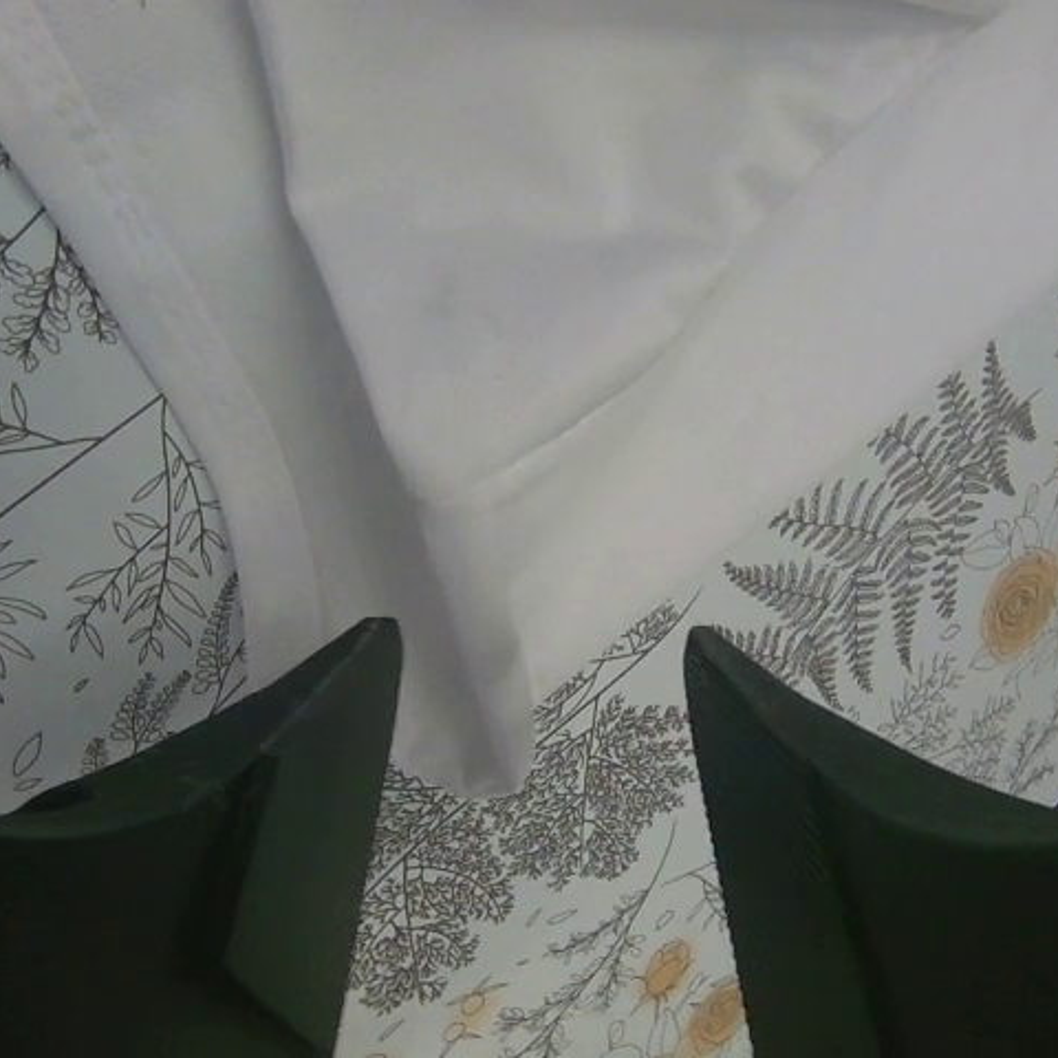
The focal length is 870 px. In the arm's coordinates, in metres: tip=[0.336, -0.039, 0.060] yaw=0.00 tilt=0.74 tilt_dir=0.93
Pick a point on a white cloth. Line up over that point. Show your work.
White cloth: pixel (620, 285)
Where the gripper would land: (432, 561)
Error right in the image ≈ 0.046 m
Error up in the image ≈ 0.058 m
Image right, in the arm's axes = (cos(yaw), sin(yaw)) = (cos(0.00), sin(0.00)) = (1.000, 0.000)
Image up, in the arm's axes = (-sin(yaw), cos(yaw)) = (0.000, 1.000)
Move = error right × image right + error up × image up = 0.046 × (1.000, 0.000) + 0.058 × (0.000, 1.000) = (0.046, 0.058) m
New position = tip + move = (0.336, -0.039) + (0.046, 0.058) = (0.382, 0.019) m
Length of the move = √(0.046² + 0.058²) = 0.074 m
Lined up before moving (within 0.02 m)? 0.074 ≥ 0.02, so no
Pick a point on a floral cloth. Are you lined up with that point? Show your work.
Floral cloth: pixel (992, 585)
Where the gripper would land: (432, 561)
Error right in the image ≈ 0.200 m
Error up in the image ≈ -0.040 m
Image right, in the arm's axes = (cos(yaw), sin(yaw)) = (cos(0.00), sin(0.00)) = (1.000, 0.000)
Image up, in the arm's axes = (-sin(yaw), cos(yaw)) = (0.000, 1.000)
Move = error right × image right + error up × image up = 0.200 × (1.000, 0.000) + (-0.040) × (0.000, 1.000) = (0.200, -0.040) m
New position = tip + move = (0.336, -0.039) + (0.200, -0.040) = (0.536, -0.079) m
Length of the move = √(0.200² + (-0.040)²) = 0.204 m
Lined up (within 0.02 m)? 0.204 ≥ 0.02, so no
